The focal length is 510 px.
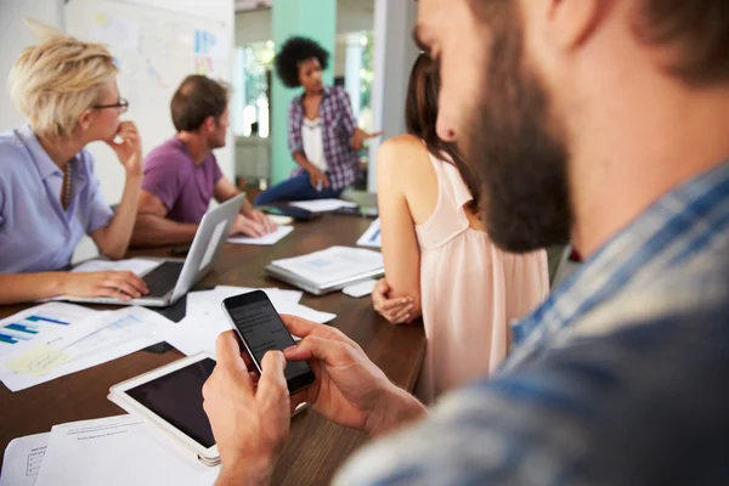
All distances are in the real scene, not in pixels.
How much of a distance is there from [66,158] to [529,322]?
5.08 feet

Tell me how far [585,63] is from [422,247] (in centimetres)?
87

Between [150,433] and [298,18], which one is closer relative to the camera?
[150,433]

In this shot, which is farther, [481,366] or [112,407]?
[481,366]

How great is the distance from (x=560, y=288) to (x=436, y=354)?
847 millimetres

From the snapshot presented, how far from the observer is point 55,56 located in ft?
4.56

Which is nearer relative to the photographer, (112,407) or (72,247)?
(112,407)

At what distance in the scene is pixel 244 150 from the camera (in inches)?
308

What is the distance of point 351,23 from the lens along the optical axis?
7.15m

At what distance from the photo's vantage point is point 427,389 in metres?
1.20

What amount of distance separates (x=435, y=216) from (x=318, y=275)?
0.35 metres

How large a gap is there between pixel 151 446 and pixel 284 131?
4900 millimetres

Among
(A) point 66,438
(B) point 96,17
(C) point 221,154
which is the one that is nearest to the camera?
(A) point 66,438

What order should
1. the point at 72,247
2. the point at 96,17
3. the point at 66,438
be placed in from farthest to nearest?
the point at 96,17, the point at 72,247, the point at 66,438

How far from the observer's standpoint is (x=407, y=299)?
1128mm

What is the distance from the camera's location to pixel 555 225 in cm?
43

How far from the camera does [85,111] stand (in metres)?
1.46

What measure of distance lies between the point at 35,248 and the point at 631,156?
4.89 ft

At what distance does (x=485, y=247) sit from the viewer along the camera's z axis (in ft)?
3.82

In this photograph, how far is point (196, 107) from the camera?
6.92 feet

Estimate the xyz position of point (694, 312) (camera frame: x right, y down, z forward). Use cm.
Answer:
(14, 3, 21)

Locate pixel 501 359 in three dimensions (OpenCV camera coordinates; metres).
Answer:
(0.31, 0.26, 1.16)

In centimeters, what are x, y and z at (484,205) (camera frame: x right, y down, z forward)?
(13, -4, 54)
